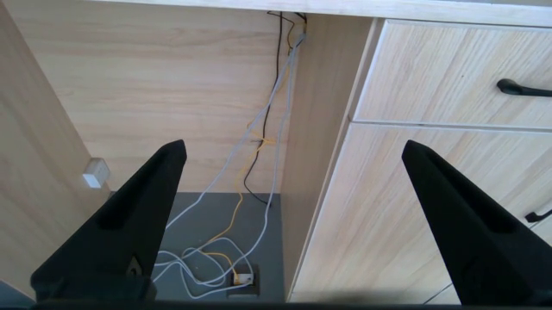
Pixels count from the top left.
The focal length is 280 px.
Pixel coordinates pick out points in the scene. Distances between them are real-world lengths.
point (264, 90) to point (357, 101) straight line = 55 centimeters
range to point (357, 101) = 37 centimeters
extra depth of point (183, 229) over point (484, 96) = 79 centimeters
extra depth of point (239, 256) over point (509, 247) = 103 centimeters
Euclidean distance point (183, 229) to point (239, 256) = 26 centimeters
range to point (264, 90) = 89 centimeters
